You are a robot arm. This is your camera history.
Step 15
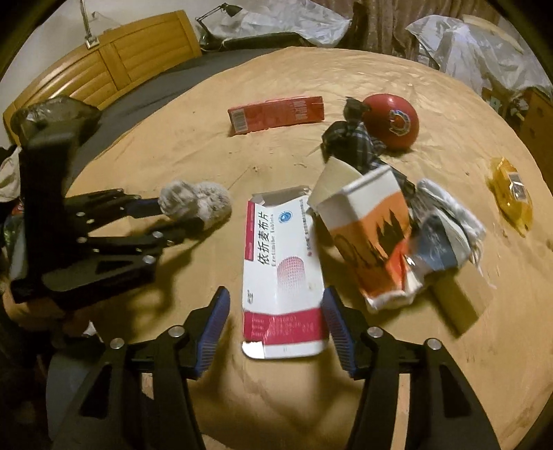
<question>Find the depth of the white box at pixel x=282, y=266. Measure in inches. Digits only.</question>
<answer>6.1</answer>
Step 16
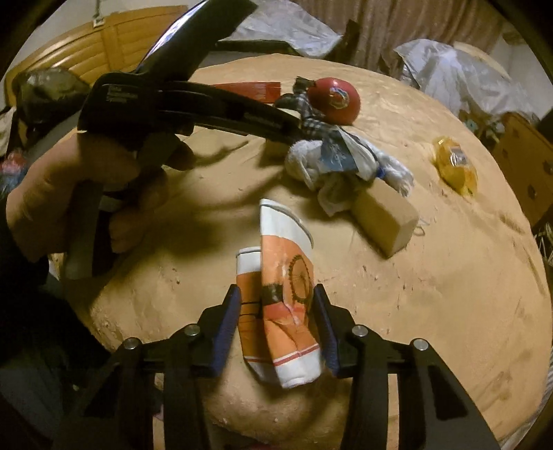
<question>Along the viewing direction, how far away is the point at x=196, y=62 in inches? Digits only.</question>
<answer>2.8</answer>
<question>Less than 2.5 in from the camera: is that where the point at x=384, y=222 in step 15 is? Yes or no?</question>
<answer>no</answer>
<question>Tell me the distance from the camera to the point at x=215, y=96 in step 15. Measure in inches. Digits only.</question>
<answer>16.2</answer>
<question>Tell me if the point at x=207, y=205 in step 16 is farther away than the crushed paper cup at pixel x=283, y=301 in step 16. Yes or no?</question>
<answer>yes</answer>
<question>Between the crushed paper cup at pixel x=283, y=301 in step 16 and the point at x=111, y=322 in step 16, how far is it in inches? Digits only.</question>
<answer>4.5</answer>
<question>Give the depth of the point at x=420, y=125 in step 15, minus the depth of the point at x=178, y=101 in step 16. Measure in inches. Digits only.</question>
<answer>7.7</answer>
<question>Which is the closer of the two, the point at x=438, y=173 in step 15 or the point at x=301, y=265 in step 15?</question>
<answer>point at x=301, y=265 in step 15</answer>
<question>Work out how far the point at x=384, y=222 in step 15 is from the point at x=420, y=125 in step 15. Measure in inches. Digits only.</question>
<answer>11.7</answer>
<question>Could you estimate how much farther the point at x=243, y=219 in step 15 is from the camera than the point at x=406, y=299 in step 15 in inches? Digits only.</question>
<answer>3.3</answer>
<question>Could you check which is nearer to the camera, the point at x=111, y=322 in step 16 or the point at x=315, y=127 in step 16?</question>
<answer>point at x=111, y=322 in step 16</answer>
